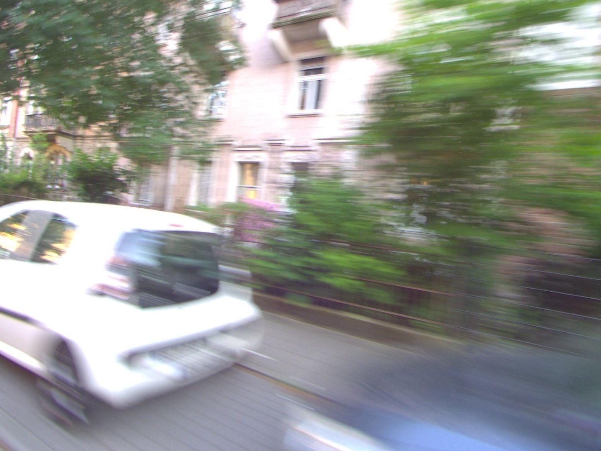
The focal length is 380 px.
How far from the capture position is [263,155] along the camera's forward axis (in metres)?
13.6

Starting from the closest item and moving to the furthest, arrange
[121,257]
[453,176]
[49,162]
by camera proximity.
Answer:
[121,257], [453,176], [49,162]

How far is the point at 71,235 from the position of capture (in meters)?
2.98

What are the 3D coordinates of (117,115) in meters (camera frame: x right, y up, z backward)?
(-5.07, 2.91, -10.44)

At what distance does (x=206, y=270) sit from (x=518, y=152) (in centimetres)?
365

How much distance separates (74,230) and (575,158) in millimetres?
5658

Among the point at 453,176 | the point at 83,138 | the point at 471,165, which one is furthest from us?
the point at 83,138

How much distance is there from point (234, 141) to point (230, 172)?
1.10m

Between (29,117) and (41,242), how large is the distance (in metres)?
22.9

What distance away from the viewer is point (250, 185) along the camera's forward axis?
14.2 m

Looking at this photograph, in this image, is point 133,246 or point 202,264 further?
point 202,264

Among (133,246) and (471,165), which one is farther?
(471,165)

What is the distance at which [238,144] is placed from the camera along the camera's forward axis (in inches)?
561

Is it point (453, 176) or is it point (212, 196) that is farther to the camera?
point (212, 196)

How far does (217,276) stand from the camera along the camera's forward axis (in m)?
3.44

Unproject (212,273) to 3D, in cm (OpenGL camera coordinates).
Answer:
(-80, -42, -339)

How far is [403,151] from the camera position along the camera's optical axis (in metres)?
5.09

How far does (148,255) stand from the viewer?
9.20 feet

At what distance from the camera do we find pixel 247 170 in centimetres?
1452

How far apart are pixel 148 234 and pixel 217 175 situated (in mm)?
12209

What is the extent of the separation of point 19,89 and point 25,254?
5.46 meters

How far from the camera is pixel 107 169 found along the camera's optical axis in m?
15.7

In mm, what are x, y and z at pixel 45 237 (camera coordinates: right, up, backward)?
(-2044, -92, -2996)
